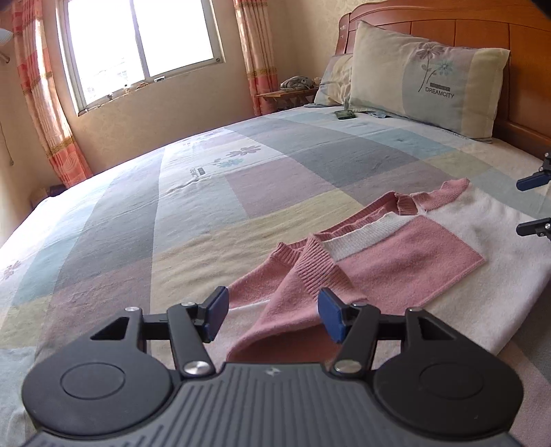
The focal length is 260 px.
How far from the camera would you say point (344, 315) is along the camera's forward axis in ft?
0.334

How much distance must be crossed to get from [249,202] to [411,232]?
0.290m

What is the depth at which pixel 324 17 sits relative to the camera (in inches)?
55.74

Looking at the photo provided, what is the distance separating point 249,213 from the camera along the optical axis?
0.446 m

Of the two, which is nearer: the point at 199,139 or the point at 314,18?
the point at 199,139

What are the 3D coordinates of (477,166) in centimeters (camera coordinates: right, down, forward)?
(49.0, -15.7, 45.6)

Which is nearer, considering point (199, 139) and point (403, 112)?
point (403, 112)

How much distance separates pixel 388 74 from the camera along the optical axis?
753 millimetres

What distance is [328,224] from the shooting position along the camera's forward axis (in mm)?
380

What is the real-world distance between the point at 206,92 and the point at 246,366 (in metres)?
2.394

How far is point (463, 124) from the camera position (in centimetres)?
60.3

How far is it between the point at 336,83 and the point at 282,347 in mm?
1429

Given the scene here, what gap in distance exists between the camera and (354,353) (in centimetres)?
6.7

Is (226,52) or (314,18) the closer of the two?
(314,18)

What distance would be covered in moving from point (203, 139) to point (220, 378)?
121.7 centimetres

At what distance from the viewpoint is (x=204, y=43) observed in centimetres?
183.1

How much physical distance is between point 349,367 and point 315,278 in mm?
200

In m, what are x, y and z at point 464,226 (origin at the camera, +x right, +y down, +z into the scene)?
(0.271, -0.009, 0.288)

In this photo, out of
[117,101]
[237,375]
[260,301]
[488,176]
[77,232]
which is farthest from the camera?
[117,101]

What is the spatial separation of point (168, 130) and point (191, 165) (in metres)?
1.593

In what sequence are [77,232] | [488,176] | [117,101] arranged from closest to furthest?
[488,176] < [77,232] < [117,101]

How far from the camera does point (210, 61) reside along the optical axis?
75.44 inches

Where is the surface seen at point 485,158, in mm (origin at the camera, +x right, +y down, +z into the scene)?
(559, -194, 481)
